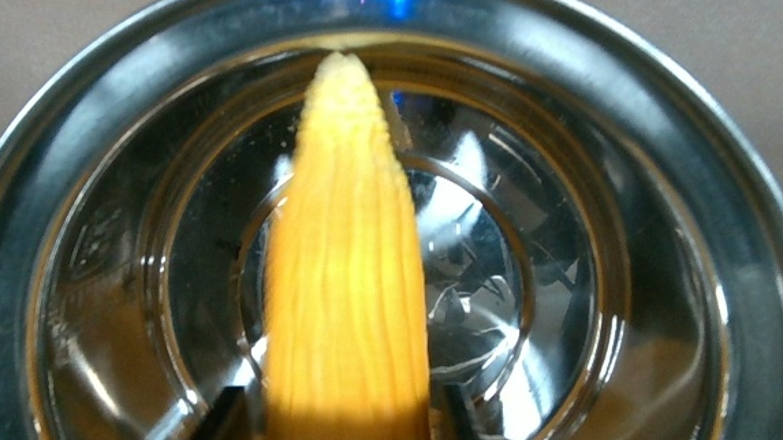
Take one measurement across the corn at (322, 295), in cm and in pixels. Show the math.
Actual size ≈ 4.6 cm
Endpoints: (267, 295), (424, 295)
Size in pixels = 424 - 267 = 157 px
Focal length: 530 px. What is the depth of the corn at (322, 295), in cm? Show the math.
Depth = focal length × actual size / size in pixels = 530 × 4.6 / 157 = 15.5 cm
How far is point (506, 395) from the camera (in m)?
0.221
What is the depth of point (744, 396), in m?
0.145
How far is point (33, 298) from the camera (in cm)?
14.5
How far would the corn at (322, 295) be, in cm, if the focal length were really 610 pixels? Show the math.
Depth = focal length × actual size / size in pixels = 610 × 4.6 / 157 = 17.9 cm
